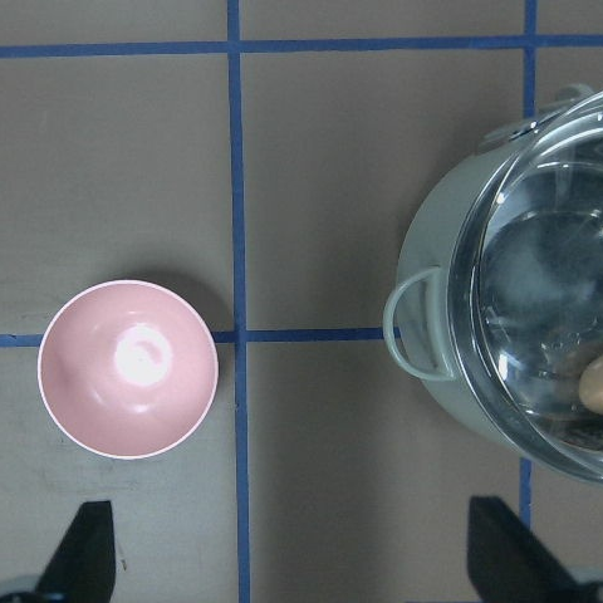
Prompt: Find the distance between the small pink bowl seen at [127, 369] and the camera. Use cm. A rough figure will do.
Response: About 48 centimeters from the camera.

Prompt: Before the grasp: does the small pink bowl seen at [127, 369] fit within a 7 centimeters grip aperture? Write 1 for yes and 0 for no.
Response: 0

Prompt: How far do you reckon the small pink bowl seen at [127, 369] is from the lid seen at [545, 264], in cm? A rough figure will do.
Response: ~34 centimeters

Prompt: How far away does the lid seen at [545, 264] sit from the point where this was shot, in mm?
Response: It's about 437 millimeters away.

